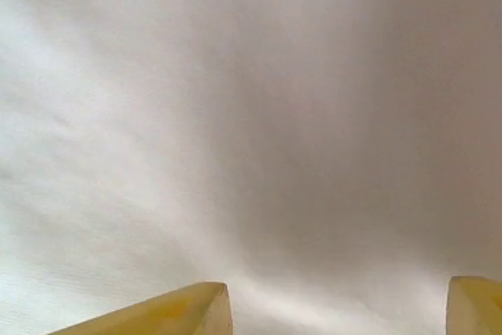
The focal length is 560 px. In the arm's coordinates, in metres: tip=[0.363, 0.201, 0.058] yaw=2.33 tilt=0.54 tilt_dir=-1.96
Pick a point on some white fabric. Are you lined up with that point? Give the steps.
White fabric: at (187, 37)
Where the gripper would land: (377, 251)
Gap right in the picture ≈ -0.049 m
Gap up in the picture ≈ 0.055 m
Picture right, in the arm's axes = (cos(yaw), sin(yaw)) = (cos(2.33), sin(2.33)) = (-0.688, 0.725)
Picture up, in the arm's axes = (-sin(yaw), cos(yaw)) = (-0.725, -0.688)
Move = gap right * picture right + gap up * picture up = -0.049 * (-0.688, 0.725) + 0.055 * (-0.725, -0.688) = (-0.006, -0.073) m
New position = tip + move = (0.363, 0.201) + (-0.006, -0.073) = (0.357, 0.128) m
Distance to move = sqrt((-0.006)^2 + (-0.073)^2) = 0.073 m
Lined up (within 0.02 m)? 0.073 >= 0.02, so no
